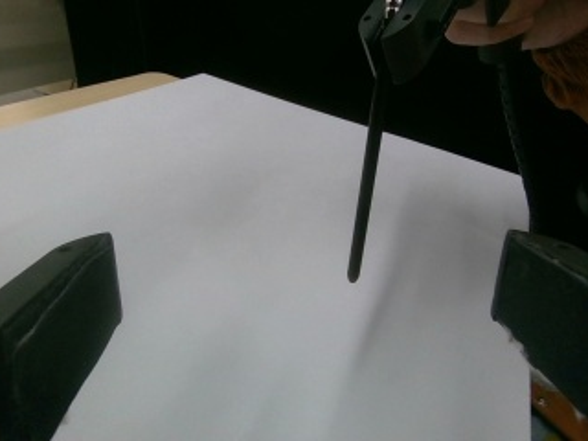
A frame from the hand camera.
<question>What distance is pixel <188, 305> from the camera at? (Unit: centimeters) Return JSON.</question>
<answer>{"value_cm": 24.3}</answer>
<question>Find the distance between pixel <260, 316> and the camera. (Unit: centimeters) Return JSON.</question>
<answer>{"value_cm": 24.8}</answer>
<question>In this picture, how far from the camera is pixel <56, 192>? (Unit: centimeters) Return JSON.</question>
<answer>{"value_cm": 31.0}</answer>
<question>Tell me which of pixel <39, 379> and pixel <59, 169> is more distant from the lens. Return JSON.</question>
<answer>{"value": "pixel <59, 169>"}</answer>
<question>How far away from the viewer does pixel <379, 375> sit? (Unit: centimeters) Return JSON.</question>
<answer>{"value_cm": 23.1}</answer>
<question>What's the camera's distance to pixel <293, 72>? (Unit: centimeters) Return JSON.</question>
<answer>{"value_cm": 110.7}</answer>
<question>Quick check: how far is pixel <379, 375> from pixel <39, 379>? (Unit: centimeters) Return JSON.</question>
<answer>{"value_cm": 20.5}</answer>
